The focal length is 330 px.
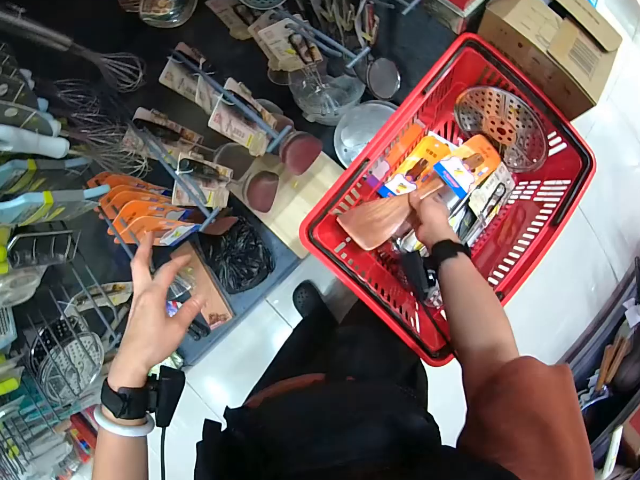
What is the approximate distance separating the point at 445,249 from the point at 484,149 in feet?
0.976

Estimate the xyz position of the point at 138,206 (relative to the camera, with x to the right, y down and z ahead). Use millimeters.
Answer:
(-285, -57, 463)

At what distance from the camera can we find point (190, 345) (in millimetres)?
1129

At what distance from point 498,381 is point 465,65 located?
0.510 meters

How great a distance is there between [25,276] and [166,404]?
315 millimetres

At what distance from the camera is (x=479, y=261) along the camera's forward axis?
25.27 inches

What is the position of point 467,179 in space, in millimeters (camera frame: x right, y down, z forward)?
(274, -112, 558)

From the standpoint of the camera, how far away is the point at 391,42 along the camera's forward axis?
0.615 meters

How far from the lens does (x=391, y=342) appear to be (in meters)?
0.468

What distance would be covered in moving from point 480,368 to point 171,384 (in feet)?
1.076

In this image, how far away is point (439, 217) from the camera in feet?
1.581

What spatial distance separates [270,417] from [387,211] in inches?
15.35

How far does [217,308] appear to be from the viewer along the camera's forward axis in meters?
1.101

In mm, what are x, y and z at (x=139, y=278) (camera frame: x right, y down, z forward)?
(-195, 40, 318)

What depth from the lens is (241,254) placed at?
3.358 feet

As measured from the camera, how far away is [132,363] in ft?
0.881

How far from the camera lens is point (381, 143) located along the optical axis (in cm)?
48.3
